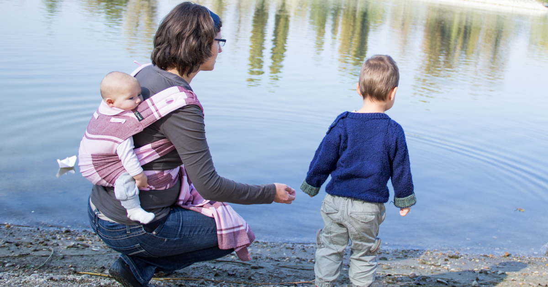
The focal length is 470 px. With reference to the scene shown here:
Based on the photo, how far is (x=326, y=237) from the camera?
292cm

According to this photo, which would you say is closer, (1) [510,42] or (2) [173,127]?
(2) [173,127]

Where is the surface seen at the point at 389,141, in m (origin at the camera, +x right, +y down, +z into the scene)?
(0.68, -0.01, 2.76)

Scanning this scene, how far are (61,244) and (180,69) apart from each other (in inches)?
75.2

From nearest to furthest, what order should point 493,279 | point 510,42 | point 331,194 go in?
point 331,194
point 493,279
point 510,42

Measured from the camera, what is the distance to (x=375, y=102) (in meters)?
2.90

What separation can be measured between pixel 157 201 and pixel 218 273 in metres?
0.98

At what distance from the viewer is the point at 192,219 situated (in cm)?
261

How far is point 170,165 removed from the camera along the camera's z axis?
2.50 meters

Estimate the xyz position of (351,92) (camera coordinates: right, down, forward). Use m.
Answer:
(1.80, -1.19, 10.90)

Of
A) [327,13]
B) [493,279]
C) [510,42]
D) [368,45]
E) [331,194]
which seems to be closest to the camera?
[331,194]

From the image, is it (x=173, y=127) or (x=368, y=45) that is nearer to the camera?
(x=173, y=127)

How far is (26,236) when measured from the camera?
371 centimetres

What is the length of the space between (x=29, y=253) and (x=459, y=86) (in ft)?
39.4

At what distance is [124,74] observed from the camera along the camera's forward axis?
2309 millimetres

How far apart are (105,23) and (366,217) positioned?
1721cm

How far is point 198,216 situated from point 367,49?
54.9ft

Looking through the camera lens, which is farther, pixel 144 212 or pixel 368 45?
pixel 368 45

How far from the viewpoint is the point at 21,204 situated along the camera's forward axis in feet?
14.5

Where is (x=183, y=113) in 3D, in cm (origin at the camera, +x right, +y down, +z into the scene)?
(-45, -15, 233)

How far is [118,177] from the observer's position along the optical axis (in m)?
2.35

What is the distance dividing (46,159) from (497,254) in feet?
16.7

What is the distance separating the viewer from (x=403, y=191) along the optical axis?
283 centimetres
